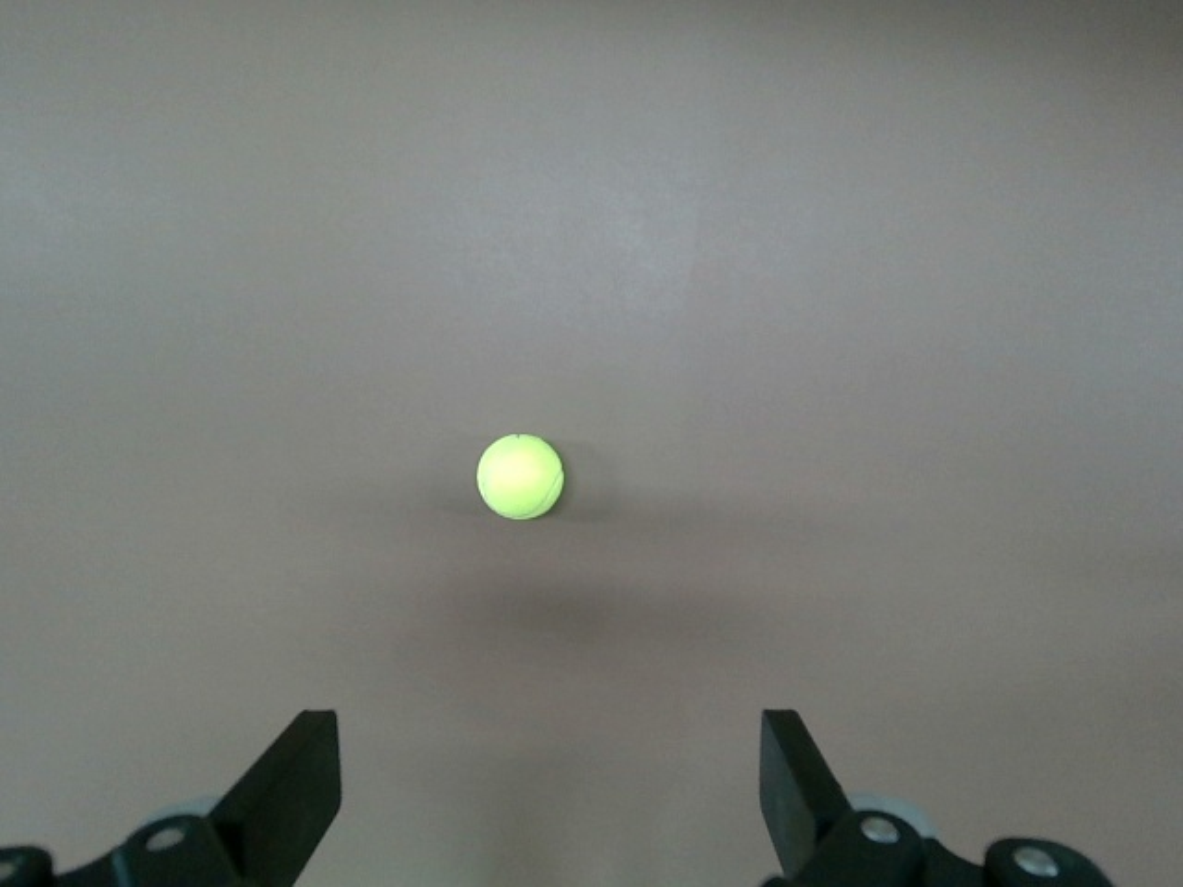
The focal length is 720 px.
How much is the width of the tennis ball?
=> 6.4 cm.
